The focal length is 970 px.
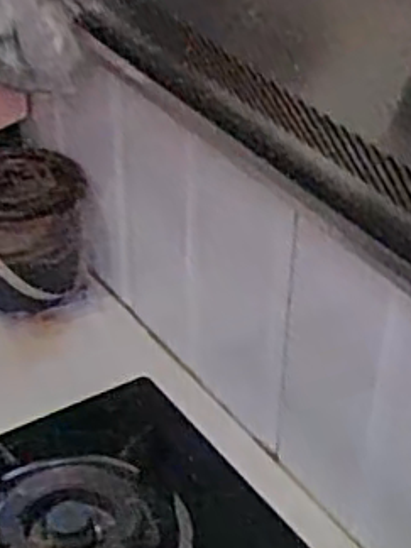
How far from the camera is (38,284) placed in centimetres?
111.0

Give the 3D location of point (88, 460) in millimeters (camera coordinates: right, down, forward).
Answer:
(-115, 184, 942)

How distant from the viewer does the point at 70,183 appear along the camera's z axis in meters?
1.107

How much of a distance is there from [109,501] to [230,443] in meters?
0.146

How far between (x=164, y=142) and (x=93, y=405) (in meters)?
0.288

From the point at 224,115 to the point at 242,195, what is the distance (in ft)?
1.164

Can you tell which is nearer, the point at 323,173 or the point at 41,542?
the point at 323,173

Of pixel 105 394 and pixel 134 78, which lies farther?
pixel 105 394

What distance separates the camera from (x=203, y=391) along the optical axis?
3.370 ft

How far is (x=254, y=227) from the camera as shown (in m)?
1.068

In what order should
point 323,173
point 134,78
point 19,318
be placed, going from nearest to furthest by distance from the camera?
point 323,173, point 134,78, point 19,318

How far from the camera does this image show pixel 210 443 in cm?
97.8

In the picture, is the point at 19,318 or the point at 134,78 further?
the point at 19,318

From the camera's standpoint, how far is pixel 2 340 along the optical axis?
1136 millimetres

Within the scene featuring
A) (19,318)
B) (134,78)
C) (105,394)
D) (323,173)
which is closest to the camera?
(323,173)

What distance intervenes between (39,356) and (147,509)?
0.296 meters

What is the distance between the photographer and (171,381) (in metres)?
1.041

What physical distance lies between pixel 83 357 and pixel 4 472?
0.208 metres

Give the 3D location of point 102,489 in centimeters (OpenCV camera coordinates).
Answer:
(-9.9, 20.6, 91.1)

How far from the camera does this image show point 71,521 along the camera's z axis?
2.863 ft

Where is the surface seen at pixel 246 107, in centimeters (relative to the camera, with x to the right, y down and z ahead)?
(2.7, -10.9, 66.2)

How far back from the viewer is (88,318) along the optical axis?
1140 mm

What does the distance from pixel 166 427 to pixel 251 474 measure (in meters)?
0.108
